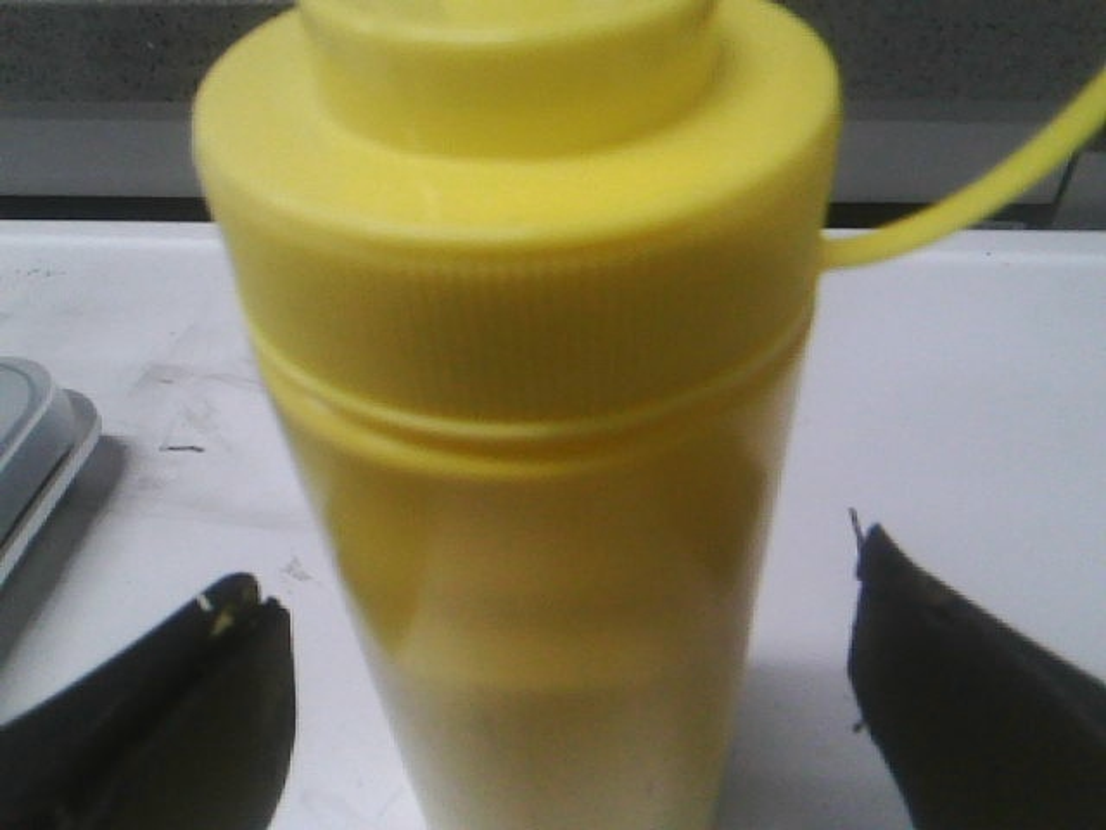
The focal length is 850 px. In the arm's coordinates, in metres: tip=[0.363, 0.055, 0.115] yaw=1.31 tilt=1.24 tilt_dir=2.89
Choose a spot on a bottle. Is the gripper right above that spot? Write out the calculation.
Bottle: at (538, 415)
Where the gripper would land: (569, 628)
Offset right in the image ~ 0.000 m
Offset up in the image ~ -0.010 m, after correcting for the viewing angle (in raw pixels, the point is above the landing spot)
Image right, in the arm's axes = (cos(yaw), sin(yaw)) = (cos(1.31), sin(1.31)) = (0.258, 0.966)
Image up, in the arm's axes = (-sin(yaw), cos(yaw)) = (-0.966, 0.258)
Move = offset right * image right + offset up * image up = 0.000 * (0.258, 0.966) + (-0.010) * (-0.966, 0.258) = (0.010, -0.003) m
Target = tip + move = (0.363, 0.055) + (0.010, -0.003) = (0.373, 0.052) m
Distance to move = sqrt(0.010**2 + (-0.003)**2) = 0.010 m
Lined up (within 0.02 m)? 0.010 < 0.02, so yes
